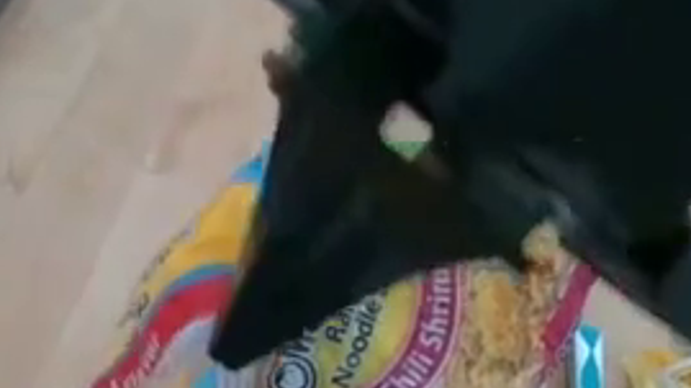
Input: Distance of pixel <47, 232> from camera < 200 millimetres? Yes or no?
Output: no
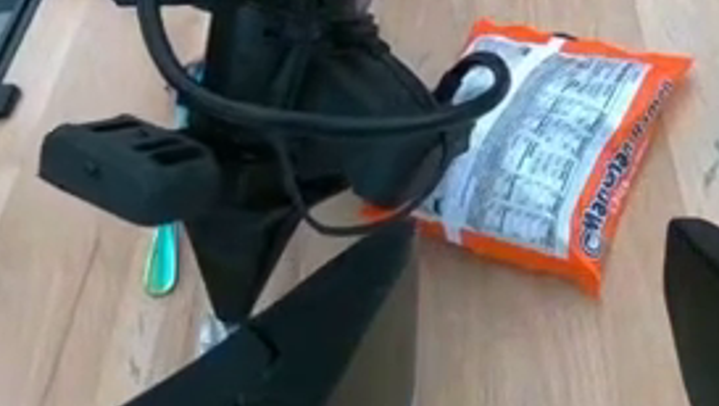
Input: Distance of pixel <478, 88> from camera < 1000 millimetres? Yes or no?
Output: yes
